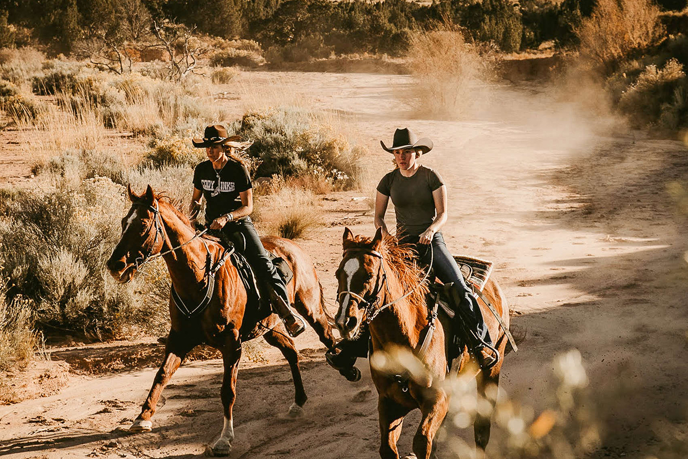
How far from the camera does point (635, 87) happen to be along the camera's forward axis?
24701 millimetres

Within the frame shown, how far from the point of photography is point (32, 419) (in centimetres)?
666

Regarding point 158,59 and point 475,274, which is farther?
point 158,59

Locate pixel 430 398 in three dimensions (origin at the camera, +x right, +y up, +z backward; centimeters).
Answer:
(63, -123, -477)

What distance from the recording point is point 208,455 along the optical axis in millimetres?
5981

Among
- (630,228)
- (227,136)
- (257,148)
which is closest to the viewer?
(227,136)

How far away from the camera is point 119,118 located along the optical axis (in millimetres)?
20815

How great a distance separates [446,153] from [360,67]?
71.2 ft

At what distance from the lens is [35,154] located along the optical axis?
53.9 ft

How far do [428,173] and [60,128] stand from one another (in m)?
15.5

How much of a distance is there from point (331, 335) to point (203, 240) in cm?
212

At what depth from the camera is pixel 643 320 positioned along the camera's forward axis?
8.97m

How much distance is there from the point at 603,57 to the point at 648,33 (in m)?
2.05

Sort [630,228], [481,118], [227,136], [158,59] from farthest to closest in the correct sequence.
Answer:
1. [158,59]
2. [481,118]
3. [630,228]
4. [227,136]

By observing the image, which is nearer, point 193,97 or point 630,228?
point 630,228

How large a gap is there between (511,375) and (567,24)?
36.6 m

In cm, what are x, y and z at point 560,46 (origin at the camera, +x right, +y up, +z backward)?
(1238, 1046, -3779)

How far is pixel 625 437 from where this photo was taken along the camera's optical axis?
19.9ft

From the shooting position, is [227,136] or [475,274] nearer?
[475,274]

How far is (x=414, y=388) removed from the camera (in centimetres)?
473

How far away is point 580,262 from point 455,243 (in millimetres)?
2269

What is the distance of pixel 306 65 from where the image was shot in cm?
4197

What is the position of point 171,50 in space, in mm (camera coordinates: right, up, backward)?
(-6999, 7275, -26440)
